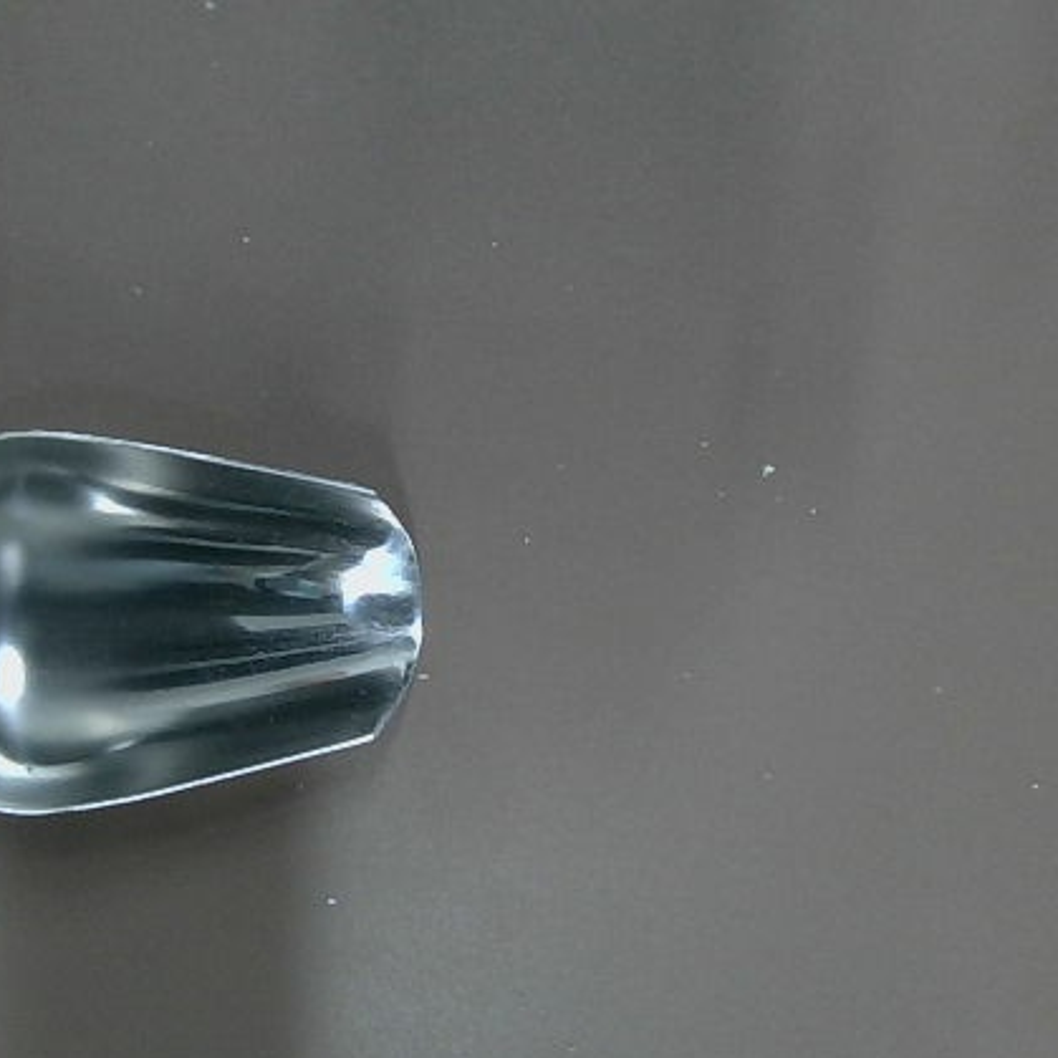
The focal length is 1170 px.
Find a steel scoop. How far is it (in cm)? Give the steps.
Pixel: (74, 619)
Opposite edges: (32, 433), (32, 811)
Size in pixels = 811 - 433 = 378 px
True size ≈ 10.1 cm
Depth = focal length × true size / size in pixels = 1170 × 10.1 / 378 = 31.3 cm
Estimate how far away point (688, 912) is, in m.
0.34
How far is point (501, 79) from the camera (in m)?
0.32
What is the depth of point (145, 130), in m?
0.33
